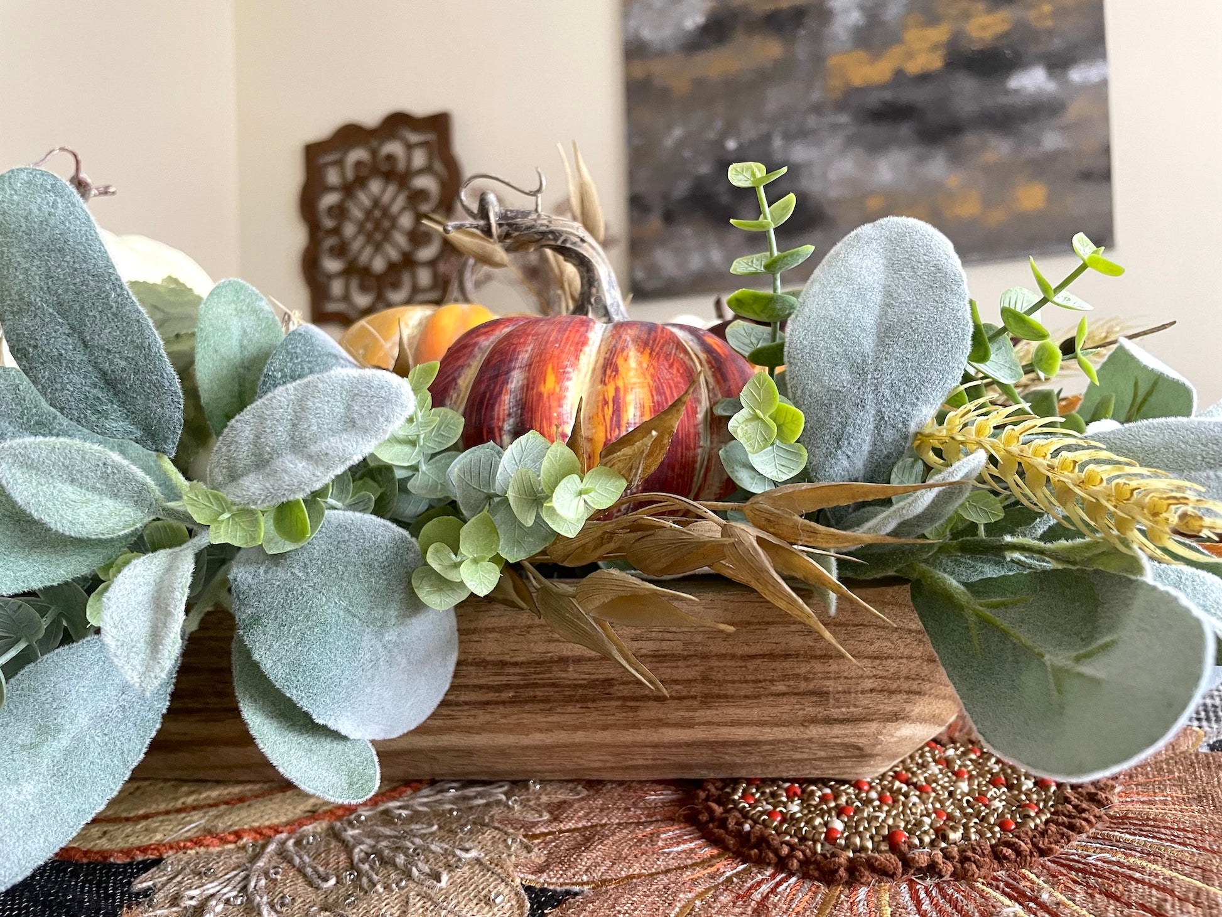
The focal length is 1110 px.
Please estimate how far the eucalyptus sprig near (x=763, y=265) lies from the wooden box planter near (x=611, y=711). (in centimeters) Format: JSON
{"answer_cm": 16.6}

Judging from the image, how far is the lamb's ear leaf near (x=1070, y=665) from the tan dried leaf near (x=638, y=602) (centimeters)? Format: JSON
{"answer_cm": 11.6}

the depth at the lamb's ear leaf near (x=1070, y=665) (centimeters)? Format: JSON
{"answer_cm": 28.9}

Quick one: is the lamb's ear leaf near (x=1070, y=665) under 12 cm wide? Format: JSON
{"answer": true}

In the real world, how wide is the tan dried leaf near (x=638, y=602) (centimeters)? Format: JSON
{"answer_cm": 1.4}

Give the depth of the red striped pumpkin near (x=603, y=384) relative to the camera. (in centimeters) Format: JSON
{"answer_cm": 40.8}

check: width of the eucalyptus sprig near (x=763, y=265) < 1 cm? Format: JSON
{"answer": false}

